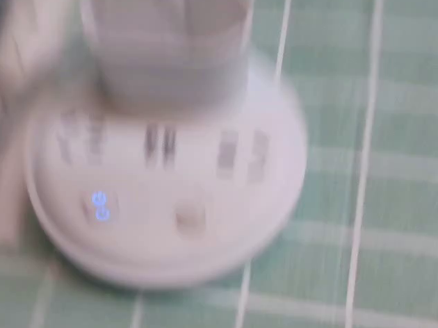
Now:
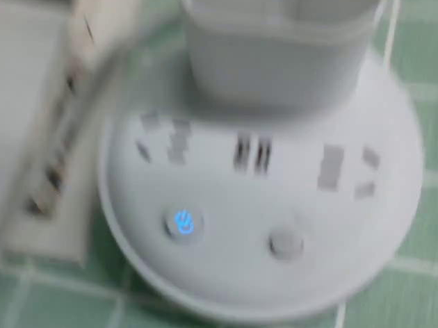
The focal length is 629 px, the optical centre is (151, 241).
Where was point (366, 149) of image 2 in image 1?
[257, 127]
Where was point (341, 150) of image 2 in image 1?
[235, 136]
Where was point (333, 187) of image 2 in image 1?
[230, 166]
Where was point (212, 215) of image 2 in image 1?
[125, 193]
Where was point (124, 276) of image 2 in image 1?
[52, 252]
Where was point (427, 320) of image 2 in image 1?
[322, 276]
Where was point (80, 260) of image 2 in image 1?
[13, 243]
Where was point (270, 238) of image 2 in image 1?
[177, 213]
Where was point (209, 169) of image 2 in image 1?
[121, 153]
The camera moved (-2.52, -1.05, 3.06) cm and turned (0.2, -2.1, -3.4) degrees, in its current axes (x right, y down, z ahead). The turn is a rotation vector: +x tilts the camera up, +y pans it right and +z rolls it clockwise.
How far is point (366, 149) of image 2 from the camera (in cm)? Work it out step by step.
Same point in image 1: (257, 127)
Lens distortion: small
Without the rotation = (257, 127) rotated by (-0.2, 2.1, 3.4) degrees = (287, 136)
Parallax in x = 287 - 366 = -79 px
Pixels from centre = 287 - 151 = 136 px
Depth = (focal length * move right - pixels from centre * move ahead) / parallax = (629 * (-2.52) - 136 * 3.06) / (-79) = (-1585.08 - 416.16) / (-79) = -2001.24 / (-79) = 25.3 cm
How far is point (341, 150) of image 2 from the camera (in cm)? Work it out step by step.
Same point in image 1: (235, 136)
Lens distortion: small
Without the rotation = (235, 136) rotated by (-0.2, 2.1, 3.4) degrees = (265, 144)
Parallax in x = 265 - 341 = -76 px
Pixels from centre = 265 - 151 = 114 px
Depth = (focal length * move right - pixels from centre * move ahead) / parallax = (629 * (-2.52) - 114 * 3.06) / (-76) = (-1585.08 - 348.84) / (-76) = -1933.92 / (-76) = 25.4 cm
